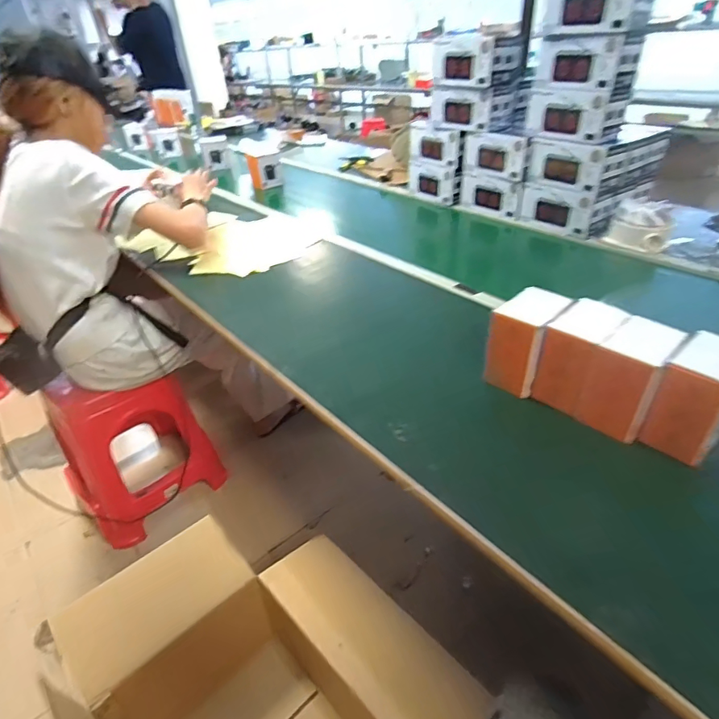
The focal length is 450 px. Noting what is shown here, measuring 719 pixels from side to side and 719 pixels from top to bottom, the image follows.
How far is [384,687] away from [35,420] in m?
1.508

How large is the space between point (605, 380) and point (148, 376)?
0.978 meters

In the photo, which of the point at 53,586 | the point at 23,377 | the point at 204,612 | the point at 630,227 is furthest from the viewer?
the point at 53,586

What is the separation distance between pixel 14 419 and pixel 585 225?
1.867 metres

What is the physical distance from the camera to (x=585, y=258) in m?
1.047

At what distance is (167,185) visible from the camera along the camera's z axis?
3.899 ft

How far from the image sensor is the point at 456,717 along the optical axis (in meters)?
0.689

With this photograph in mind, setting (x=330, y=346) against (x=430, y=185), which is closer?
(x=330, y=346)

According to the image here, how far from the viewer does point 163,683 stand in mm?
962

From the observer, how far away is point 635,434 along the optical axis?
0.520m

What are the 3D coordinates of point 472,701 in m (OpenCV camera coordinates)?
(0.182, 0.548, 0.713)

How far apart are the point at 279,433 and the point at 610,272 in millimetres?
1107

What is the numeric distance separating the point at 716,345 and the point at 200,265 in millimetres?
939

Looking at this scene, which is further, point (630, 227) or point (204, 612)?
point (630, 227)

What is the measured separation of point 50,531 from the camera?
1.309 meters

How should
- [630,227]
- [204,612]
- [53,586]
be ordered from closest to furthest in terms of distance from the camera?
[204,612], [630,227], [53,586]

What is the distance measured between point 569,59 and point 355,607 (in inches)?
47.88

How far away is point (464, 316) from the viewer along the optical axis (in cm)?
85.2

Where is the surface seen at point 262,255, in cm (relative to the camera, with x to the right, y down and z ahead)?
(-22.2, -24.1, 105.5)

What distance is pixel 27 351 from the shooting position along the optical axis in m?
1.064

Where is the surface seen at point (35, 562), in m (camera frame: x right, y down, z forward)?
(-0.866, 0.543, 1.247)

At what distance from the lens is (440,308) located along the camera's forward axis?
2.953 feet

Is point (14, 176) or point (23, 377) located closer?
point (14, 176)
